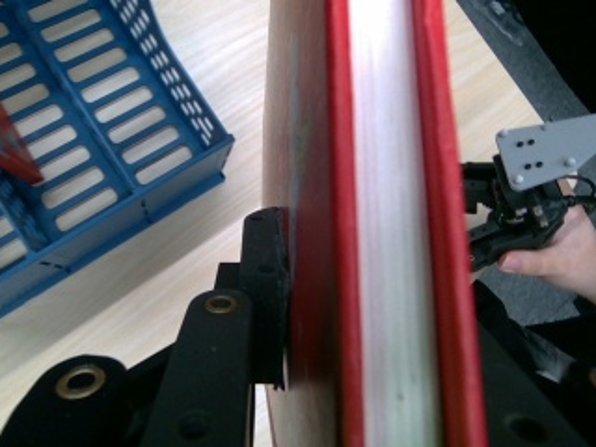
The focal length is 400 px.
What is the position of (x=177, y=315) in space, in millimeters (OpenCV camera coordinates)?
(-111, 85, 365)

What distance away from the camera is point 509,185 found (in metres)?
0.299

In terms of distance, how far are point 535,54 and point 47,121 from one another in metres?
1.441

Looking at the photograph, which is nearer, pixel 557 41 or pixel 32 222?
pixel 32 222

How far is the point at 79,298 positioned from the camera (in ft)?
1.123

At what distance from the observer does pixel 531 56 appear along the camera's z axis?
4.321 feet

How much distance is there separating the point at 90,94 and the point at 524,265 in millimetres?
416

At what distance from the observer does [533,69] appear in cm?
131.1

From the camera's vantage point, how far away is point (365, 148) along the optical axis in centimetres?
5.0

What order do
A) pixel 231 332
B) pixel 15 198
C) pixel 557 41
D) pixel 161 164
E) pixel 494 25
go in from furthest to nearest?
pixel 494 25, pixel 557 41, pixel 161 164, pixel 15 198, pixel 231 332

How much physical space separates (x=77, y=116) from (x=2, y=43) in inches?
3.86

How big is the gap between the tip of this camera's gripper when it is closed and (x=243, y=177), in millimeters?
303

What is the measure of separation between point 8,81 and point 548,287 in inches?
56.40

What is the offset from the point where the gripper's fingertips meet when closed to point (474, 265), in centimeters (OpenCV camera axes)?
(14.1, 2.8, 22.8)

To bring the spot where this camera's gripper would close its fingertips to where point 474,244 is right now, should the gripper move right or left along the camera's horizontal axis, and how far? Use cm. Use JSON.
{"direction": "right", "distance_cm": 14.4}

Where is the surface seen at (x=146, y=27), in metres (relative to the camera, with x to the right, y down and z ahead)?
(-0.128, -0.166, 0.329)

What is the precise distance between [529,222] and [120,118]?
0.369m

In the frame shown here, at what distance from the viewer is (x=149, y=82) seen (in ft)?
1.273

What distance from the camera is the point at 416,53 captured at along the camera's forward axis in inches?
2.07

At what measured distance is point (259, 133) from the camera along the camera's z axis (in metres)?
0.419

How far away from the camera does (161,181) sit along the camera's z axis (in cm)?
28.9

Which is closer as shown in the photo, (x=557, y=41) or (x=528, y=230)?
(x=528, y=230)

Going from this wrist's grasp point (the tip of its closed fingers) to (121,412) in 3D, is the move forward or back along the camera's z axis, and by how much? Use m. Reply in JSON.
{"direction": "back", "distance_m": 0.054}

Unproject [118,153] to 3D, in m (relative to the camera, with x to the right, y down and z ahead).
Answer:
(-0.170, -0.066, 0.368)

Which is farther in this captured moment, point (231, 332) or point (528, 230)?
point (528, 230)

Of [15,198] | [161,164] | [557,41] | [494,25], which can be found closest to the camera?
[15,198]

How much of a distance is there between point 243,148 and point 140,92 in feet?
0.378
